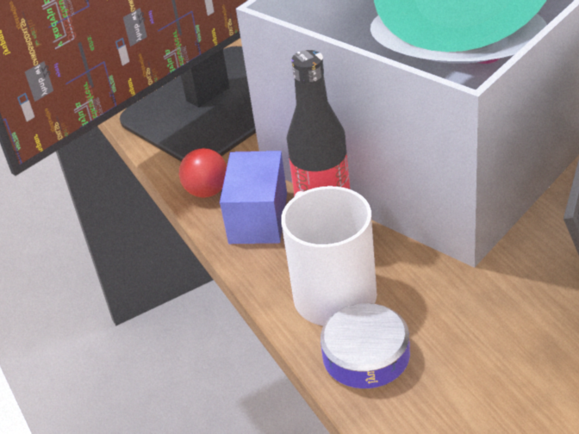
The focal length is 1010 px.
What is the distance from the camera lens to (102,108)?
1177mm

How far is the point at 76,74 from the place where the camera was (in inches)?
44.43

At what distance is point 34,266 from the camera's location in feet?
7.210

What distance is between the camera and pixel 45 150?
1.143 metres

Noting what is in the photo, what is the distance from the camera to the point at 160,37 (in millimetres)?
1195

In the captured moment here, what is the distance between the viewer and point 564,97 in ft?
3.513

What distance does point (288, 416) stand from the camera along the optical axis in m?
1.826

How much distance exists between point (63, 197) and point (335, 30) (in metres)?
1.302

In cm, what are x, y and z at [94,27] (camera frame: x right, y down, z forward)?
(-21.5, -21.0, 111.9)

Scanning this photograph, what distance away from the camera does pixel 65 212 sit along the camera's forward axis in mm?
2322

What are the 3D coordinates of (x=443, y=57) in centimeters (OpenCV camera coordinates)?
(16.5, -17.2, 107.8)

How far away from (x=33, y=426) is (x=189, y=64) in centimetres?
91.9

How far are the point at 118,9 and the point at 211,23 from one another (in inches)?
5.82

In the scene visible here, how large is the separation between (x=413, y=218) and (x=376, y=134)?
10.4 centimetres

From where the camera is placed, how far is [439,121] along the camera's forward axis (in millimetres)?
961

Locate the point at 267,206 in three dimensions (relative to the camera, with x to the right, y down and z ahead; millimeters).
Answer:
(-23, -12, 1080)

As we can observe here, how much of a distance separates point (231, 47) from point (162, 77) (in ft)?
0.677
